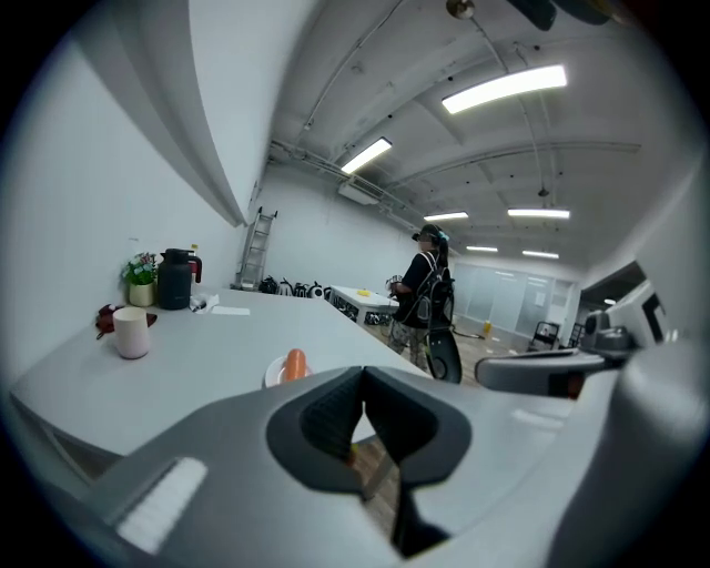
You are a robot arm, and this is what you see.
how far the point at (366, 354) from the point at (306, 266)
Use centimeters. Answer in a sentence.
The distance separating the point at (366, 354) and the point at (306, 266) is roughly 347 centimetres.

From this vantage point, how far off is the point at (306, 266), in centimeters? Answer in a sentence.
The image puts the point at (306, 266) at a depth of 372 centimetres.

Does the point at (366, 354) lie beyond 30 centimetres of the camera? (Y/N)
Y.

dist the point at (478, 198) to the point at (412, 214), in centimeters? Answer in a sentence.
The distance separating the point at (478, 198) and the point at (412, 214) is roughly 192 centimetres.

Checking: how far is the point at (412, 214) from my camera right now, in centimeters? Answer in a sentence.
The z-distance from the camera to the point at (412, 214) is 472 centimetres.

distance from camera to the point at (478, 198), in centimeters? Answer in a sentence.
The z-distance from the camera to the point at (478, 198) is 348 centimetres.

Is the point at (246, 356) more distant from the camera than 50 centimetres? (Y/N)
N.

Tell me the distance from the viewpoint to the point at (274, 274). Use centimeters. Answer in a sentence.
Measured from the camera, the point at (274, 274) is 337 centimetres away.

